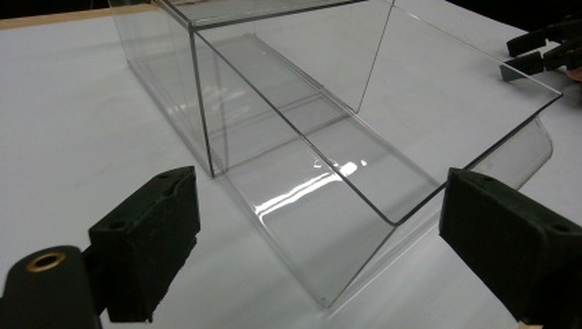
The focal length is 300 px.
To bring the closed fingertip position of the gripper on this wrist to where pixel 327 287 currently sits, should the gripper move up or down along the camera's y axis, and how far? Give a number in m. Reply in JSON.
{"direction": "down", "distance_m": 0.065}

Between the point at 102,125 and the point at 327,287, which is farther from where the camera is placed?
the point at 102,125

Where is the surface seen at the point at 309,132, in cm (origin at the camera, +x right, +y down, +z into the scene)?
(1.6, -2.9, 26.7)

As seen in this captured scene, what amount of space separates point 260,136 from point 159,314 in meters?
0.148

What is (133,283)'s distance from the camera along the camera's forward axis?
65 mm

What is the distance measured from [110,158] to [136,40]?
9.6 centimetres

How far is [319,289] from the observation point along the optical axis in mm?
174

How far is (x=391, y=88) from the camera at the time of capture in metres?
0.274

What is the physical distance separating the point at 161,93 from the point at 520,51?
46.9cm

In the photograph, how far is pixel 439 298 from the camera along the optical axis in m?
0.177

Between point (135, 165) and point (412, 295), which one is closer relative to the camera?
point (412, 295)

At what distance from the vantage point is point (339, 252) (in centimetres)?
19.1

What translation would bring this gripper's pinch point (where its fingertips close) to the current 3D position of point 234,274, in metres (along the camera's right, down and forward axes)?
(-0.043, 0.057, 0.061)

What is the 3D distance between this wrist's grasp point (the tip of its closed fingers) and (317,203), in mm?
105

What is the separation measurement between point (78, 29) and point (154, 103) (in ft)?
0.570

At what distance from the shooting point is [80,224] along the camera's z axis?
0.186m

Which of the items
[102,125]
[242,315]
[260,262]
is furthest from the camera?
[102,125]

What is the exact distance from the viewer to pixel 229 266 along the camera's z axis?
0.178 m

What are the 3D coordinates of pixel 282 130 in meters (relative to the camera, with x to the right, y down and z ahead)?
(-0.008, -0.030, 0.265)

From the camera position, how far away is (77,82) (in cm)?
27.9

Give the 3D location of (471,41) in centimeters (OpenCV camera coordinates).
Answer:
(27.8, -19.0, 45.6)

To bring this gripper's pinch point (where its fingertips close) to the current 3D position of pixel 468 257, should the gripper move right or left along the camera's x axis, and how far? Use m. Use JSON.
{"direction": "right", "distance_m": 0.040}

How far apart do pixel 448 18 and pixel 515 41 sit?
13.7cm

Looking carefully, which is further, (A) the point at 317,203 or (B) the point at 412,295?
(A) the point at 317,203

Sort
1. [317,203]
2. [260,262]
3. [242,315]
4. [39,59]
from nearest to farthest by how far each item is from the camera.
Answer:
1. [242,315]
2. [260,262]
3. [317,203]
4. [39,59]

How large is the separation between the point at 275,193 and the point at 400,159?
4.52 inches

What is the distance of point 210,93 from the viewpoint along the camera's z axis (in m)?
0.215
